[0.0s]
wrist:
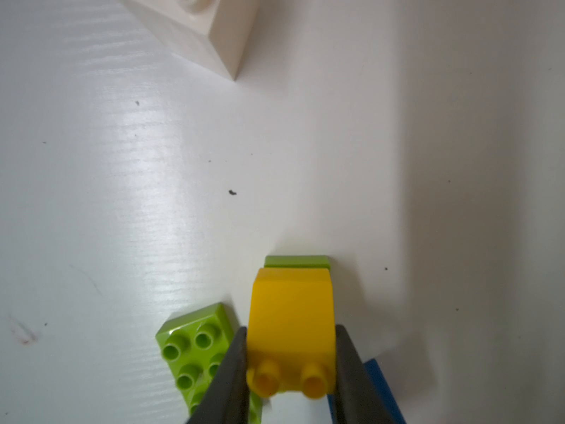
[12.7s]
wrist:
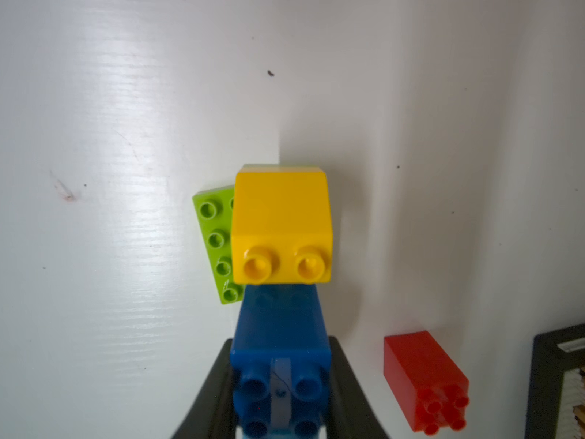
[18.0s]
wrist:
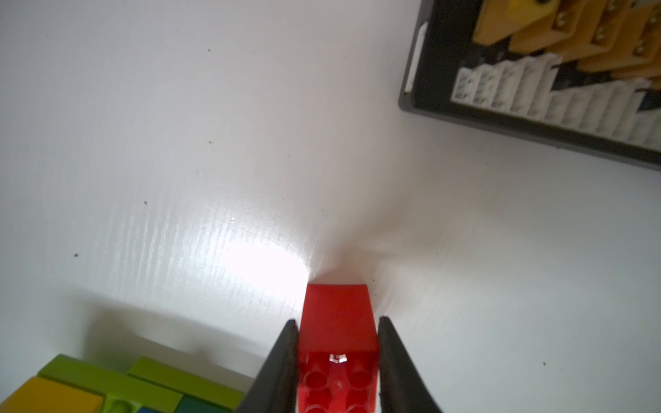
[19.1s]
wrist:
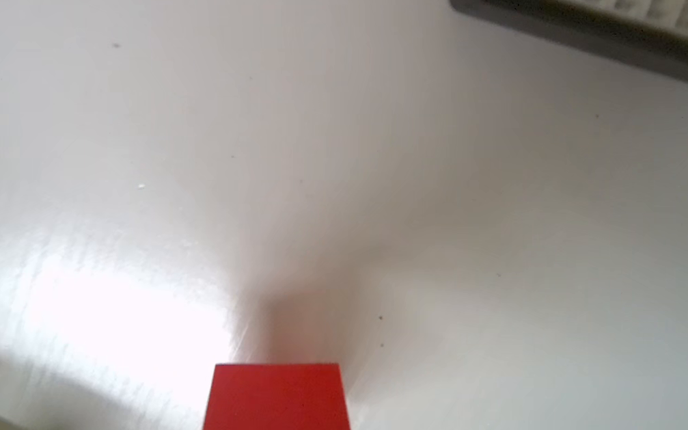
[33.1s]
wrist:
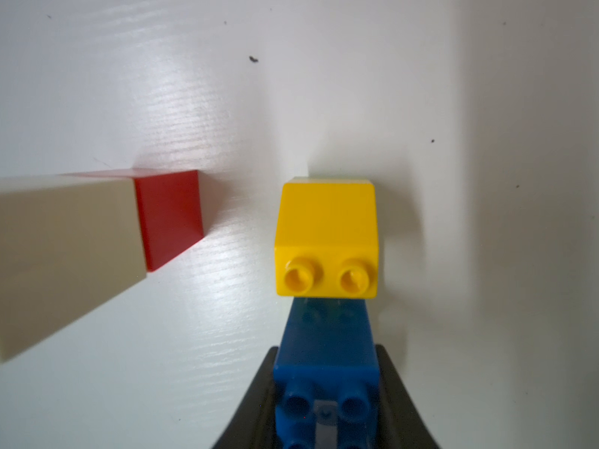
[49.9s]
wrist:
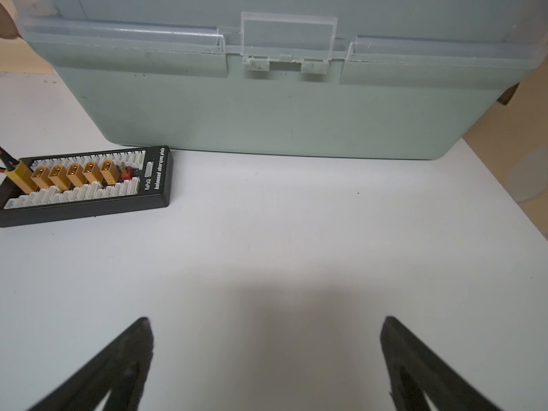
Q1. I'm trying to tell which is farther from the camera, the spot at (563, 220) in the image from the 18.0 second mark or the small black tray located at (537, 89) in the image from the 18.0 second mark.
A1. spot at (563, 220) in the image from the 18.0 second mark

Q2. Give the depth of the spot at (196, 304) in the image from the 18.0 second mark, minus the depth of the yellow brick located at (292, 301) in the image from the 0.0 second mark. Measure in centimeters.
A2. 2.8

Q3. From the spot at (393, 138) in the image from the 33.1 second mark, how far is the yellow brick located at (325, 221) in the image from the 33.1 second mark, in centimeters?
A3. 5.5

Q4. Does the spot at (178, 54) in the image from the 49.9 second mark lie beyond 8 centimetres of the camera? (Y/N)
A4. Y

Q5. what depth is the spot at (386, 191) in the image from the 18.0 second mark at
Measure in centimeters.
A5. 10.8

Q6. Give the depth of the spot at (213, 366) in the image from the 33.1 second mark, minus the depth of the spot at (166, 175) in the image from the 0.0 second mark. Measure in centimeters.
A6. 3.9

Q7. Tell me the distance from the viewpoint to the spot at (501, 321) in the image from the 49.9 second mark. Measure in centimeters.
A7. 18.1

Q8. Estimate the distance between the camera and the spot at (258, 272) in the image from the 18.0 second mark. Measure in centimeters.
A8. 11.7

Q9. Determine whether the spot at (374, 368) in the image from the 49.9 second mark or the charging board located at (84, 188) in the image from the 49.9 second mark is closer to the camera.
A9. spot at (374, 368) in the image from the 49.9 second mark

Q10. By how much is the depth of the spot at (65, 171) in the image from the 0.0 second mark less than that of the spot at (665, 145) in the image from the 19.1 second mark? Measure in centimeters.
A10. 3.1

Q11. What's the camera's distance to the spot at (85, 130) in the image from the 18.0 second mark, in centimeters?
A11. 9.3

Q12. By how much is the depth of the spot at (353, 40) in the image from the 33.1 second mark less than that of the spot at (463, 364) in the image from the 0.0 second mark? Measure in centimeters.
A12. 3.4

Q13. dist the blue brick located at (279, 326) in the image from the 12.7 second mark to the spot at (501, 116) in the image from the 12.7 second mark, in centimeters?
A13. 16.1

